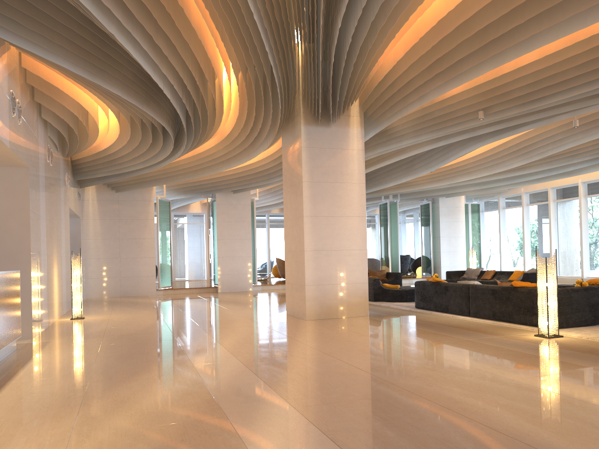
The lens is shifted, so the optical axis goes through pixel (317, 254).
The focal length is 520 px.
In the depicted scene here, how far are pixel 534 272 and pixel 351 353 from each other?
9.48m

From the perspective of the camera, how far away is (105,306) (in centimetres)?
1374

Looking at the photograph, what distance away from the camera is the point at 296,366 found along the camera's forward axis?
5.34 m

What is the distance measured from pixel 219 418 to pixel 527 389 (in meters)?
2.46

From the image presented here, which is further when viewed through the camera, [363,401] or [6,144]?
[6,144]

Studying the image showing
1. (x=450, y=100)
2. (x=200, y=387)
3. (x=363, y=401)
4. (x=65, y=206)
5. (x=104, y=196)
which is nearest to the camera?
(x=363, y=401)

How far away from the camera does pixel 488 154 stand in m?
14.4

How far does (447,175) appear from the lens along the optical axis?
670 inches

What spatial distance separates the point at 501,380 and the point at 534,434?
1.38 m

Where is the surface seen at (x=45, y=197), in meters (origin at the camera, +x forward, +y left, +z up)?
(9.38, 4.92, 1.02)

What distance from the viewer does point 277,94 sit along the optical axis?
937 centimetres

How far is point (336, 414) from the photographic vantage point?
365cm

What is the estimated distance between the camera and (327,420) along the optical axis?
3520 mm

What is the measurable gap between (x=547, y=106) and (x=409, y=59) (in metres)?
2.75

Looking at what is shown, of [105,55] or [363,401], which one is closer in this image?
[363,401]

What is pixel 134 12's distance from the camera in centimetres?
534

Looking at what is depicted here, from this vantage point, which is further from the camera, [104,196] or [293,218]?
[104,196]

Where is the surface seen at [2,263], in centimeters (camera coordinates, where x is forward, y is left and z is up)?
(772, 469, -14)

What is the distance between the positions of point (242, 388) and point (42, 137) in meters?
7.12

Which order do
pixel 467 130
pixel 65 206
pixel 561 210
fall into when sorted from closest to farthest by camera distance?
pixel 467 130
pixel 65 206
pixel 561 210

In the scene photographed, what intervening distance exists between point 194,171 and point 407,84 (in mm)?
8148

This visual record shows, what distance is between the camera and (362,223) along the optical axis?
31.9 feet

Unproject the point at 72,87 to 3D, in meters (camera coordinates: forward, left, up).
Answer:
(8.74, 4.12, 2.81)
